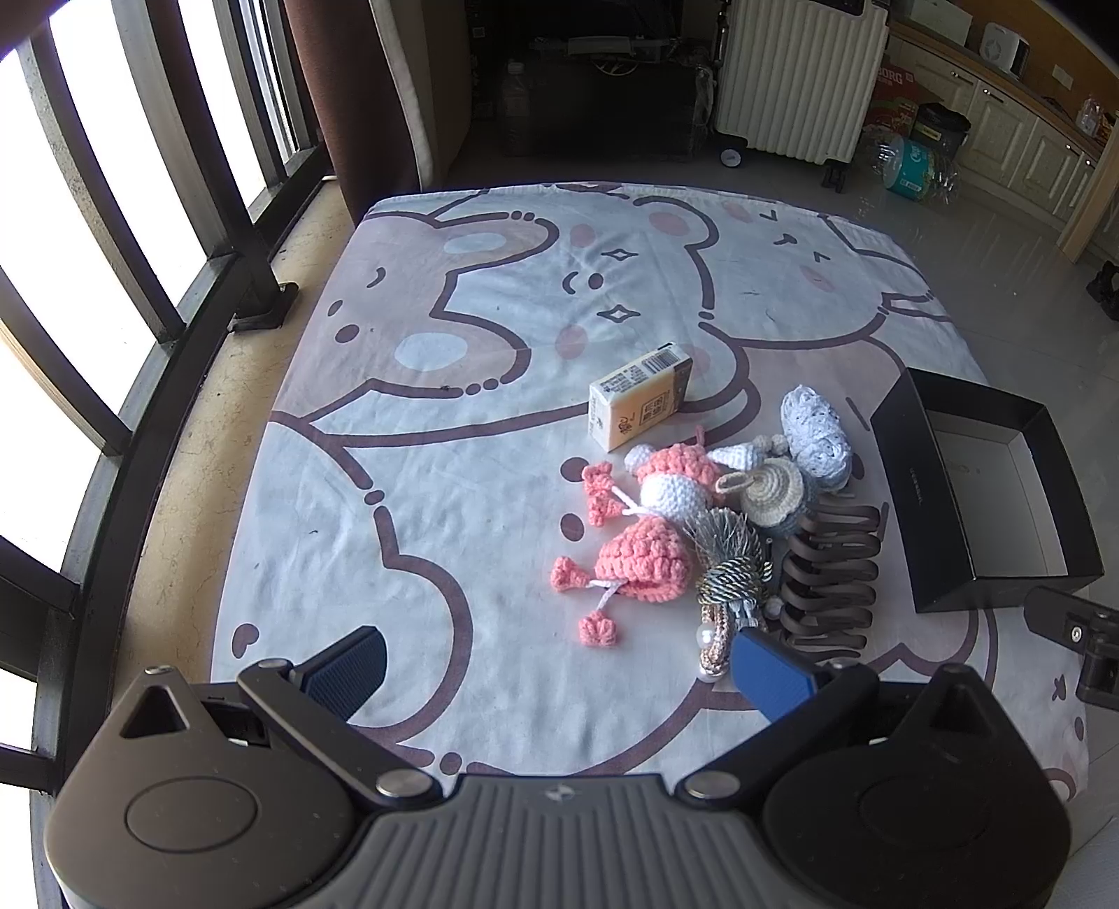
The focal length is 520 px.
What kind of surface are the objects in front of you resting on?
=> They are on a surface covered with a pale cloth printed with cartoon animals.
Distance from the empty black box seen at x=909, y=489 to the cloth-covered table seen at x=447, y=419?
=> 35.3 cm
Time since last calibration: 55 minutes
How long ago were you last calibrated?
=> I was last calibrated 55 minutes ago.
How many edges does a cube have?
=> A cube has 12 edges.
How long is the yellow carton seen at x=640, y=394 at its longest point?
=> 8.3 cm
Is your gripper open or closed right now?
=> It's open.
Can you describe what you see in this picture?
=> My open gripper is facing a cartoon-print cloth with crocheted pink, white and grey items, a tassel, a dark coiled or ribbed object, a small carton and an open black box on it.
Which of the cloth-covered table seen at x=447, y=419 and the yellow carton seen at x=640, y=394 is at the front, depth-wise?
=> the yellow carton
